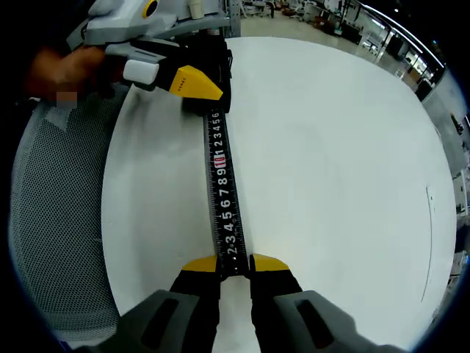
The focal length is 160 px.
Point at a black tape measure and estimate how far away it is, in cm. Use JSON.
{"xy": [225, 217], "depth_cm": 11.9}
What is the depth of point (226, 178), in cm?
12.9
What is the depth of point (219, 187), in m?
0.127
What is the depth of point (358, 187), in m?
0.144
